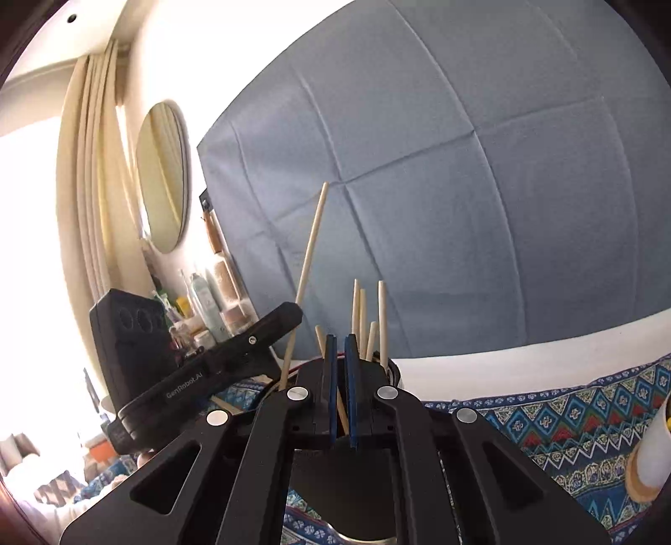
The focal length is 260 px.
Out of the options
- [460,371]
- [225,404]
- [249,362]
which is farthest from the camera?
[225,404]

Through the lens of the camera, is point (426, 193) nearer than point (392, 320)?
Yes

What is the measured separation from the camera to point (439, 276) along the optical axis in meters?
0.342

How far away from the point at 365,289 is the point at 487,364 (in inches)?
9.15

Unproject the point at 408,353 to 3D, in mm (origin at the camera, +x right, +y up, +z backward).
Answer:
(127, -127, -421)

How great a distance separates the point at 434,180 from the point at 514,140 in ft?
0.407

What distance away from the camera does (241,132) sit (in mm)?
456

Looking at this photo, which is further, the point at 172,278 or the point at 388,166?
the point at 172,278

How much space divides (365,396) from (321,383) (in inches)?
0.67

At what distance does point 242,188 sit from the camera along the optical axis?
509 millimetres

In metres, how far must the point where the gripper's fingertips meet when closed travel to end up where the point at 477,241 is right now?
0.260

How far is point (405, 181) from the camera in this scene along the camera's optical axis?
1.054 feet

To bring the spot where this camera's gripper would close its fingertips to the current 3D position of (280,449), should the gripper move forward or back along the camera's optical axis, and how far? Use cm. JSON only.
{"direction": "back", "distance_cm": 7.4}

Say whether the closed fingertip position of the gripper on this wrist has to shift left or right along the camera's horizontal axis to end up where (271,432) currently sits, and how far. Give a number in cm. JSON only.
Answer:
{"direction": "left", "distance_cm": 1.9}

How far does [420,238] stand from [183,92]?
2.597 feet

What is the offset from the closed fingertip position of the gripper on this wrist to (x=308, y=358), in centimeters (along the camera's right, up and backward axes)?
(-6.2, -14.7, -45.1)

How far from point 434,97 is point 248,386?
24.74 inches

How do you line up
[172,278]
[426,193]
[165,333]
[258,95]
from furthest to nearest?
[172,278], [258,95], [426,193], [165,333]

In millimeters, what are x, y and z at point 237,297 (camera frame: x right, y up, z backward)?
(-247, -45, -626)

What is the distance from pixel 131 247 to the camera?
0.898 m

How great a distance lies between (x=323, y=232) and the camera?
0.429 meters

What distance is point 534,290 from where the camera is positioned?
0.266 m

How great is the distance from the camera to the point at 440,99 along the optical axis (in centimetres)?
25.1

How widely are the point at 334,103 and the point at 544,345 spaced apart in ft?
1.574

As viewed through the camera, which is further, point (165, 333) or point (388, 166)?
point (388, 166)

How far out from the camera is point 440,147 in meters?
0.278

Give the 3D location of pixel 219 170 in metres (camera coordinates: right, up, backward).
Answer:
(-0.277, 0.260, -0.536)
